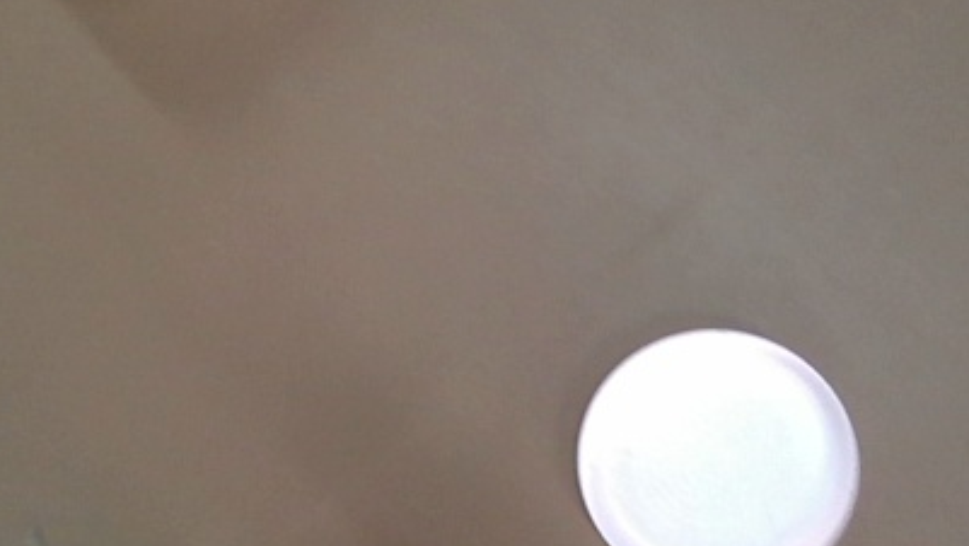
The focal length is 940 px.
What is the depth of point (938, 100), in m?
0.62
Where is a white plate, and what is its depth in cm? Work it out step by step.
Pixel: (718, 460)
Edges: (578, 463), (856, 463)
Size in the image = 856 - 578 = 278 px
Actual size ≈ 18.7 cm
Depth = focal length * actual size / size in the image = 940 * 18.7 / 278 = 63.2 cm
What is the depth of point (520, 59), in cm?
67.9
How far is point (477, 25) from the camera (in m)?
0.69
